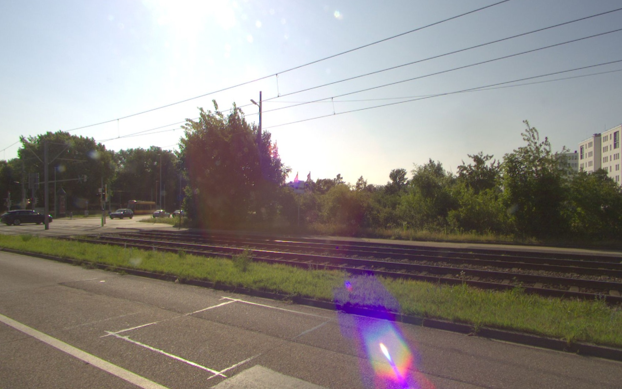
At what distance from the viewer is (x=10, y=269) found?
29.8 ft

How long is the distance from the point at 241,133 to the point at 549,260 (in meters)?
23.8

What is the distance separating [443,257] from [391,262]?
245 centimetres

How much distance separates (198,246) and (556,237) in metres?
17.1

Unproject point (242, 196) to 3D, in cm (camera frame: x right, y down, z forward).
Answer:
(-592, 18, 3095)

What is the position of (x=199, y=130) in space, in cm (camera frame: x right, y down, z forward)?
(-982, -537, 3203)

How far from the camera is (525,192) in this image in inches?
720

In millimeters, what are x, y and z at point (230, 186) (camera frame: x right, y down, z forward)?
(-6860, -685, 30702)

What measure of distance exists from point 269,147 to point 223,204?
653cm

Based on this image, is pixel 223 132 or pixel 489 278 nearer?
pixel 489 278

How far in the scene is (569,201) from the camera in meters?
17.3

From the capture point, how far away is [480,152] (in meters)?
38.7

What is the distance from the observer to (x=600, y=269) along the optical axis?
1013cm

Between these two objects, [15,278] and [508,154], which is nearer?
[15,278]

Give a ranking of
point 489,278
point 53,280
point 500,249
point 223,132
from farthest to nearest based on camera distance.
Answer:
point 223,132, point 500,249, point 489,278, point 53,280

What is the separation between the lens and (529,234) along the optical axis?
713 inches

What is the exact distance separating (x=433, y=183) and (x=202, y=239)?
15895 mm

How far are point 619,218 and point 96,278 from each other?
20.5m

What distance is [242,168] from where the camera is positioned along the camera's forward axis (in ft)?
101

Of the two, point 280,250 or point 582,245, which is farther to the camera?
point 582,245

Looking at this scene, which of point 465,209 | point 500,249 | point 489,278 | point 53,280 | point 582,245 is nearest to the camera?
point 53,280

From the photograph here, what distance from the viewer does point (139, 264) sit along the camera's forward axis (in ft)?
30.6

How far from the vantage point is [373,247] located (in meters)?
14.7
